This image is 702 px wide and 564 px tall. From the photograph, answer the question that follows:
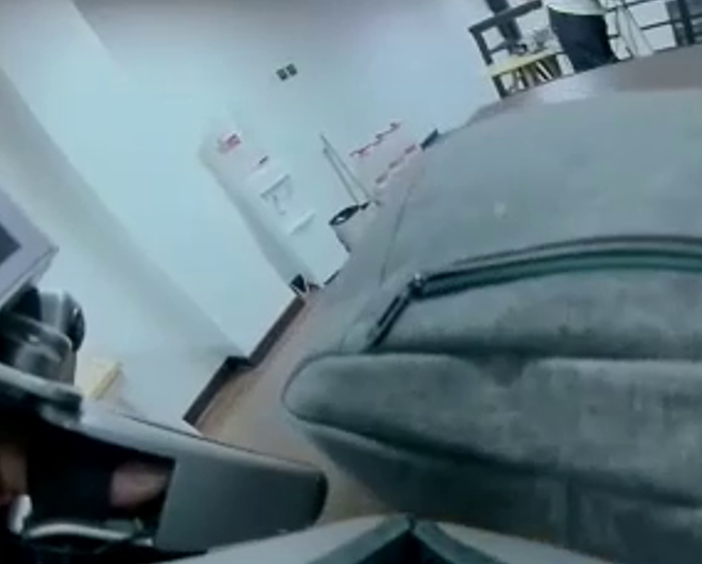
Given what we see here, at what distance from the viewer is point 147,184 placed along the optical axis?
202.9 centimetres

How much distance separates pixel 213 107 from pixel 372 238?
2668 mm

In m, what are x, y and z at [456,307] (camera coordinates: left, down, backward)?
(-0.047, 0.011, -0.162)

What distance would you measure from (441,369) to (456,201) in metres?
0.111

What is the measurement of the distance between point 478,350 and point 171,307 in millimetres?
2390

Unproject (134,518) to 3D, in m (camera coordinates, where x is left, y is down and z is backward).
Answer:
(0.071, 0.071, -0.098)

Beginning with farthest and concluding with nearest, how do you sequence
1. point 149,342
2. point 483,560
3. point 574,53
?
point 149,342 → point 574,53 → point 483,560

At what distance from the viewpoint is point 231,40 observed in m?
2.592

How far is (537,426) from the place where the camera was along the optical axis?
0.113m

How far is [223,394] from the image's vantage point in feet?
7.485

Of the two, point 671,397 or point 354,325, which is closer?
point 671,397

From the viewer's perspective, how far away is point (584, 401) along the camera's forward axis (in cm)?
10.5

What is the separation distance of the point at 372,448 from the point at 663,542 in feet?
0.419

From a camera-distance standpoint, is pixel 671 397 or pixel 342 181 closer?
pixel 671 397

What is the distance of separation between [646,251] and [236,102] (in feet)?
9.612

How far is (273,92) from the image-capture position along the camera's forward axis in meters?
2.782

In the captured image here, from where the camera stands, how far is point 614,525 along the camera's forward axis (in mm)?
87

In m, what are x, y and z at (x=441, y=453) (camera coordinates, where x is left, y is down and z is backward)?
(-0.036, 0.070, -0.138)

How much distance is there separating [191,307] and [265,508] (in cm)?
227.0

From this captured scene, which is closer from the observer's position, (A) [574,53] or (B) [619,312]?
(B) [619,312]

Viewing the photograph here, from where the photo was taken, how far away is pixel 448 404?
14.3 centimetres

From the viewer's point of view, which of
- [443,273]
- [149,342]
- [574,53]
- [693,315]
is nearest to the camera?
[693,315]

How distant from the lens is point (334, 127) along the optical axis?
3112mm
